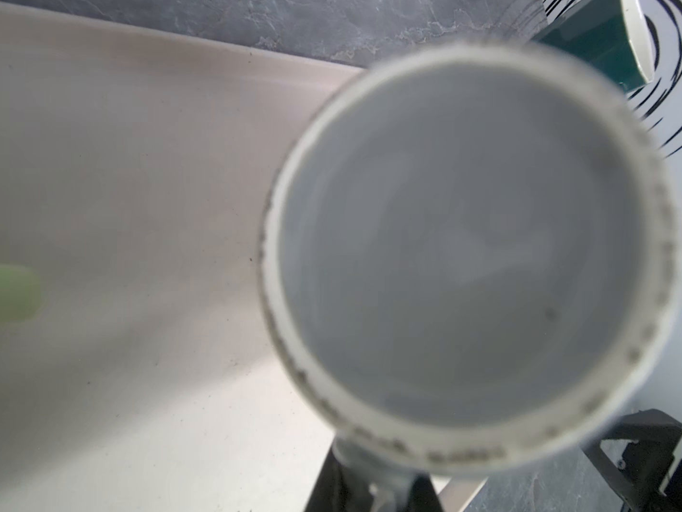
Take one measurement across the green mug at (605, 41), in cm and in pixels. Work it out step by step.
Real size: about 8.3 cm
Edge pixels: (576, 3), (639, 87)
Size in the image = sqrt((639 - 576)^2 + (87 - 3)^2) = 105 px
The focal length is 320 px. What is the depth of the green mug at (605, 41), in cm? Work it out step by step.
Distance = focal length * real size / size in the image = 320 * 8.3 / 105 = 25.3 cm
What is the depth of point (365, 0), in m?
0.23
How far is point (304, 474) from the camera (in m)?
0.16
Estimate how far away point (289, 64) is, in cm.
17.3
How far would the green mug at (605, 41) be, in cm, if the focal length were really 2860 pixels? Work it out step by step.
Distance = focal length * real size / size in the image = 2860 * 8.3 / 105 = 226.1 cm
